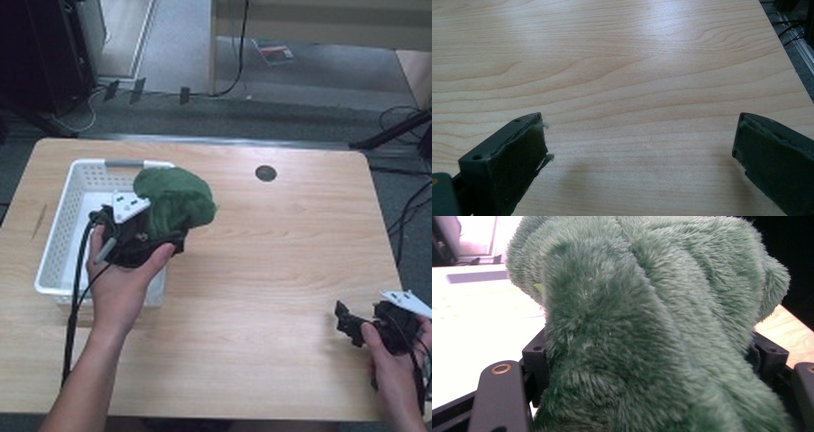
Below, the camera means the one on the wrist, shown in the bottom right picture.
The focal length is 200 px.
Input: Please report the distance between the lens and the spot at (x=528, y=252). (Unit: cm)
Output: 8.6
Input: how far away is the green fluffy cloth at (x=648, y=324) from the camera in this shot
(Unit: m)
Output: 0.062
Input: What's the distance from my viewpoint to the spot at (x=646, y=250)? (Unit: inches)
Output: 2.7
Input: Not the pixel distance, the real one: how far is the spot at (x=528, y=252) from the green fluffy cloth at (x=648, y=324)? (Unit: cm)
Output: 6.4
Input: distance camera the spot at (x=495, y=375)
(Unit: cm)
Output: 7.1
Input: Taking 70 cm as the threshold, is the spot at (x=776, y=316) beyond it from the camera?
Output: nope
